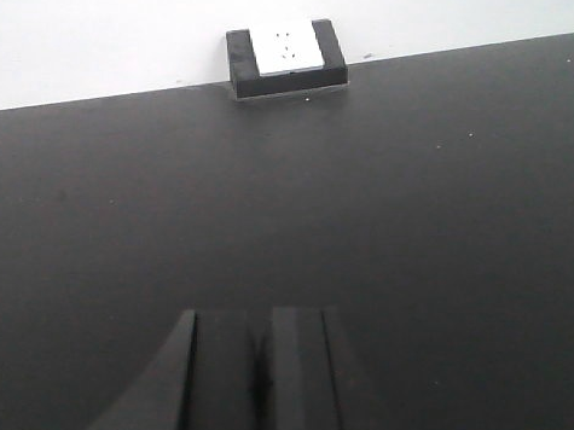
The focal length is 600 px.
* **which nearer the point at <462, 189> vs the point at <469, 10>:** the point at <462, 189>
* **which nearer the point at <452, 133> vs the point at <134, 314>:** the point at <134, 314>
* **which nearer the point at <9, 184> vs the point at <400, 28>:** the point at <9, 184>
* **camera-to-point at <319, 11> distance:** 82.0 cm
* **3D distance between the point at <134, 314> and the point at <452, 133>:** 38.5 cm
